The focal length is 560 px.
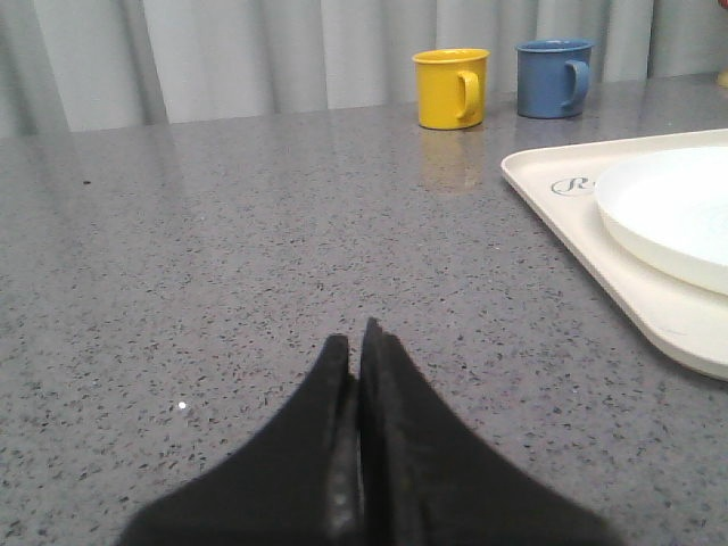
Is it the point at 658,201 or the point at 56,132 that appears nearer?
the point at 658,201

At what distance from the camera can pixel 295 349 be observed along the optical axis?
0.820 feet

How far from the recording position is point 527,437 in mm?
194

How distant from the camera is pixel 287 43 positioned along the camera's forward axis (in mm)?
674

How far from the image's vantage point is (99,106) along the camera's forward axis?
0.672 m

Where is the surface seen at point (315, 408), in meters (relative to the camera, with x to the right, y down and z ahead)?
(-0.008, 0.025, 0.087)

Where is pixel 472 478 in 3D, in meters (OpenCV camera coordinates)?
(0.013, 0.028, 0.067)

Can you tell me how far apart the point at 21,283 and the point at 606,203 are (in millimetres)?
351

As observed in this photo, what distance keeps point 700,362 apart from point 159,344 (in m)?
0.227

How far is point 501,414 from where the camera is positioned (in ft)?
0.672

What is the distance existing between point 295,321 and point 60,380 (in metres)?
0.104

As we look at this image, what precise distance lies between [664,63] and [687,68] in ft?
0.098

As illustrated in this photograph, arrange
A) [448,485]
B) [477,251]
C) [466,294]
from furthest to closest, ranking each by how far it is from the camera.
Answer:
[477,251]
[466,294]
[448,485]

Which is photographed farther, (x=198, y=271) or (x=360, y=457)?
(x=198, y=271)

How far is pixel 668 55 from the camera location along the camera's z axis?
0.716 meters

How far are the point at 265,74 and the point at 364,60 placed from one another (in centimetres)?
12.1

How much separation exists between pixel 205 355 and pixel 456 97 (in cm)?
39.0

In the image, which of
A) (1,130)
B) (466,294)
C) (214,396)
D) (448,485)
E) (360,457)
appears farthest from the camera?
(1,130)

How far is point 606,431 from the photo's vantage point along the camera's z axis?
194mm

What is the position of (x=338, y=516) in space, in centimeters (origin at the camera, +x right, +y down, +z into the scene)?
(-0.3, 3.2, 6.6)

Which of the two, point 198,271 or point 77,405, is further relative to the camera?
point 198,271

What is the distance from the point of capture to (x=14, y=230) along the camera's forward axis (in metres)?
0.409

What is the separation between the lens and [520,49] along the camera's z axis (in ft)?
1.854
